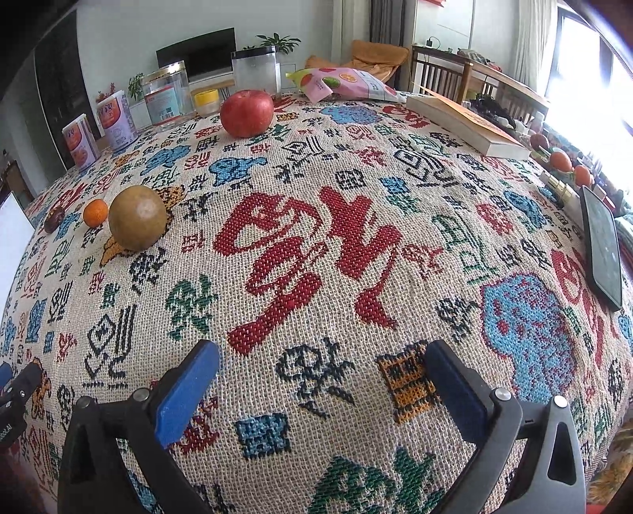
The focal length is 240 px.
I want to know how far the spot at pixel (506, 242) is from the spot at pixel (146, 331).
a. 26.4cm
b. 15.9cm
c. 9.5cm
a. 26.4cm
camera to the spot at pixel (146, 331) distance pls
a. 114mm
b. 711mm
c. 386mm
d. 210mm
a. 114mm
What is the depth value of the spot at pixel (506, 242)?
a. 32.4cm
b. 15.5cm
b. 15.5cm
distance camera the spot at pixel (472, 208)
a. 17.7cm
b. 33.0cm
a. 17.7cm
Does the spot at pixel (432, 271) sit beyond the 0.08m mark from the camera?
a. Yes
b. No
a. Yes
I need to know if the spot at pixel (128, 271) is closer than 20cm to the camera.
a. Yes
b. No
a. Yes
